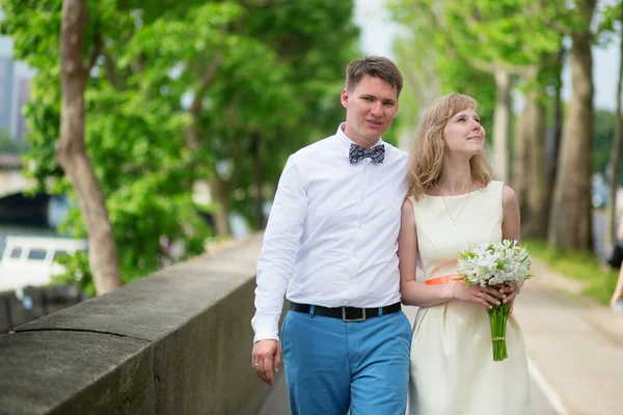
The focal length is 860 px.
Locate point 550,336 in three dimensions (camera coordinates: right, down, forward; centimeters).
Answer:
(291, 157, 1048)

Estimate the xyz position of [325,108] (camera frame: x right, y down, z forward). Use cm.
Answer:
(57, -404, 3512)

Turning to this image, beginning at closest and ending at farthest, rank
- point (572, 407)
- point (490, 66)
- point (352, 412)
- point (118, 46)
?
point (352, 412) < point (572, 407) < point (118, 46) < point (490, 66)

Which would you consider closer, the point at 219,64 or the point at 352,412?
the point at 352,412

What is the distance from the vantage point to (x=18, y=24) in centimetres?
1245

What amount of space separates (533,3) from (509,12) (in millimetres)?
7137

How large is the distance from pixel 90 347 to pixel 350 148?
1.40m

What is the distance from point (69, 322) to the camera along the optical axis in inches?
141

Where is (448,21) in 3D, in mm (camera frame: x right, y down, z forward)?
(4670, -6375, 29453)

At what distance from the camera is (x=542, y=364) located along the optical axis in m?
8.73

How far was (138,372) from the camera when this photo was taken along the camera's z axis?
3195 millimetres

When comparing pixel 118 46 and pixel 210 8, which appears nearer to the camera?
pixel 118 46

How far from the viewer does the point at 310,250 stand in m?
3.72

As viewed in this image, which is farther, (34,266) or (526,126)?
(34,266)

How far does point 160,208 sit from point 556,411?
10.5 meters

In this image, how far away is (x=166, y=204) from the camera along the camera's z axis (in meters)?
16.2

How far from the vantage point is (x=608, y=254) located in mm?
5730

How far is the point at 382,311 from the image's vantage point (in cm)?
364

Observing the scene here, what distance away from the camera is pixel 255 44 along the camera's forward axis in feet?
79.6

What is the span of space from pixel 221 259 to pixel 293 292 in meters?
4.32

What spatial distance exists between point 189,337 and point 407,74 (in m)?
62.7

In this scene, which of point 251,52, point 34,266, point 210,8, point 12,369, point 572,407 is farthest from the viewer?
point 34,266

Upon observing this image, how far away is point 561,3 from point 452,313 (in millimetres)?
15655
